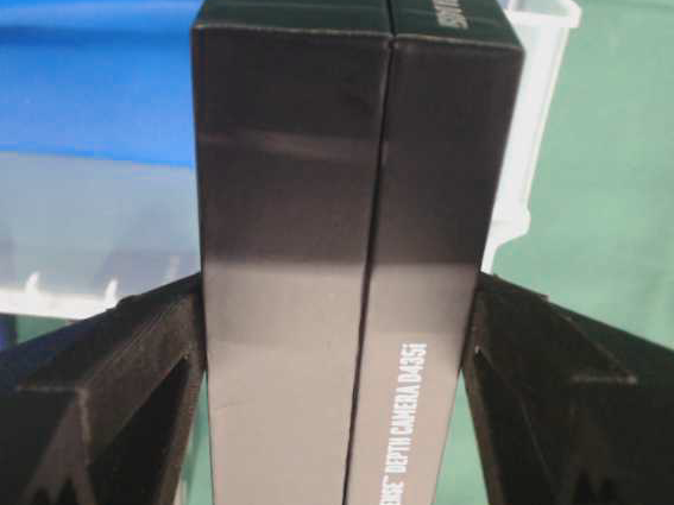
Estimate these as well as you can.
How far away from the viewer does point (x=35, y=0) sit? -> 14.6 inches.
Where along the depth axis is point (x=212, y=141), counting from the camera? -> 4.5 inches.
Could you estimate how far the box near (x=353, y=267) is from the camera? If it isn't there, say "none". -> 5.1 inches.
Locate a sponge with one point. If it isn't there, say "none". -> none
